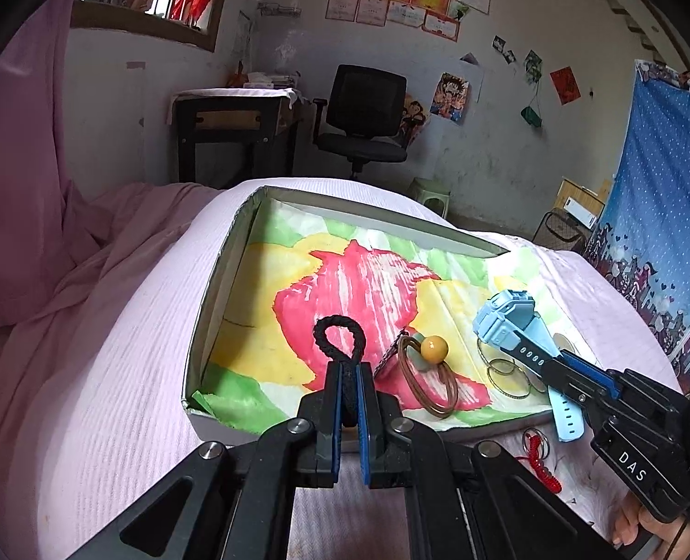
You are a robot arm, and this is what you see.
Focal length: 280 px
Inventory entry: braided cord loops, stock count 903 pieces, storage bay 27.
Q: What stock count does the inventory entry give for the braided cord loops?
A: The stock count given is 903 pieces.
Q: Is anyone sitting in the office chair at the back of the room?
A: No, it's empty.
Q: Check whether the distance from the camera to the painted tray at (242, 235) is below 0.1 metres. (yes/no)
A: No.
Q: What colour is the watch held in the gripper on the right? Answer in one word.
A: Blue
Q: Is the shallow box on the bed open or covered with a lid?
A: Open, with no lid.
